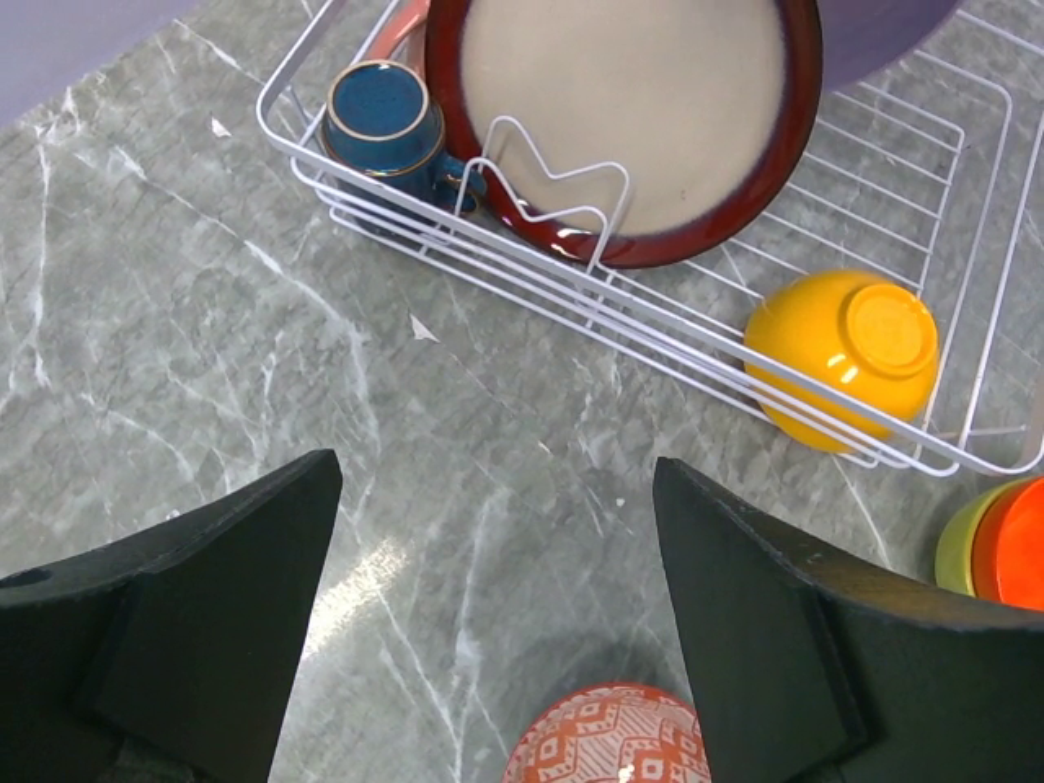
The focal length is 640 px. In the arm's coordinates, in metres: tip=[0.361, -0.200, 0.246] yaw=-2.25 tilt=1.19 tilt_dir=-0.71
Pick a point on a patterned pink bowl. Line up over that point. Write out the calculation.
Patterned pink bowl: at (610, 743)
Going straight down, the gripper lands at: (477, 545)
Error right in the image ≈ 0.065 m
Error up in the image ≈ -0.093 m
Image right, in the arm's axes = (cos(yaw), sin(yaw)) = (cos(-2.25), sin(-2.25)) = (-0.628, -0.778)
Image up, in the arm's axes = (-sin(yaw), cos(yaw)) = (0.778, -0.628)
Move = error right · image right + error up · image up = 0.065 · (-0.628, -0.778) + (-0.093) · (0.778, -0.628) = (-0.113, 0.008) m
Goal = tip + move = (0.361, -0.200) + (-0.113, 0.008) = (0.248, -0.192) m
Length of the move = √((-0.113)² + 0.008²) = 0.113 m
Lined up before moving (within 0.02 m)? 0.113 ≥ 0.02, so no
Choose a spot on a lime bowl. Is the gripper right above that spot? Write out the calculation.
Lime bowl: at (959, 547)
Going straight down, the gripper lands at: (477, 545)
Error right in the image ≈ 0.262 m
Error up in the image ≈ 0.001 m
Image right, in the arm's axes = (cos(yaw), sin(yaw)) = (cos(-2.25), sin(-2.25)) = (-0.628, -0.778)
Image up, in the arm's axes = (-sin(yaw), cos(yaw)) = (0.778, -0.628)
Move = error right · image right + error up · image up = 0.262 · (-0.628, -0.778) + 0.001 · (0.778, -0.628) = (-0.164, -0.204) m
Goal = tip + move = (0.361, -0.200) + (-0.164, -0.204) = (0.197, -0.404) m
Length of the move = √((-0.164)² + (-0.204)²) = 0.262 m
Lined up (within 0.02 m)? 0.262 ≥ 0.02, so no
